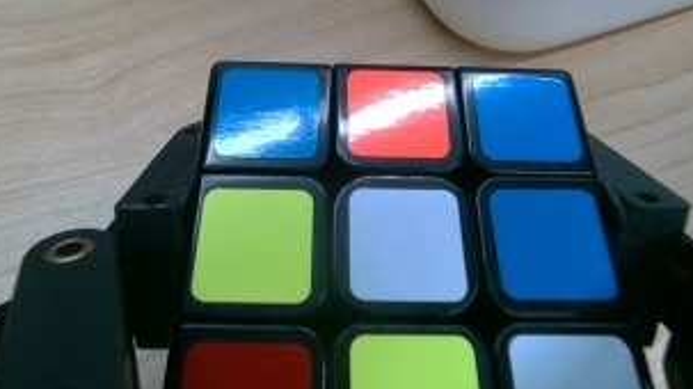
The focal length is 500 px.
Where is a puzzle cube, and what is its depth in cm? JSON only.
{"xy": [399, 227], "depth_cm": 7.1}
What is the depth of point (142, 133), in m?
0.15
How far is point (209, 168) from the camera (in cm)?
7.6
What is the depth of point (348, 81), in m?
0.08
